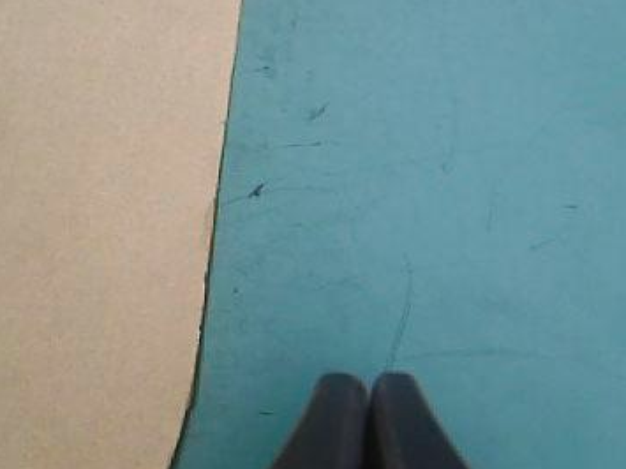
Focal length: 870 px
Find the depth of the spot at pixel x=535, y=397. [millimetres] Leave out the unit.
268

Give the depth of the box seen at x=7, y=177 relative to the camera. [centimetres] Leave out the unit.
27.9

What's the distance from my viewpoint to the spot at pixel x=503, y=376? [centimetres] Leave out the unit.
26.9

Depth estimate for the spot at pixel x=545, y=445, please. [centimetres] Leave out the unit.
26.5

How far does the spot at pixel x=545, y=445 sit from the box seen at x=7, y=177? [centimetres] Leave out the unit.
18.6

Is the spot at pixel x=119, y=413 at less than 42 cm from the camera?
Yes.

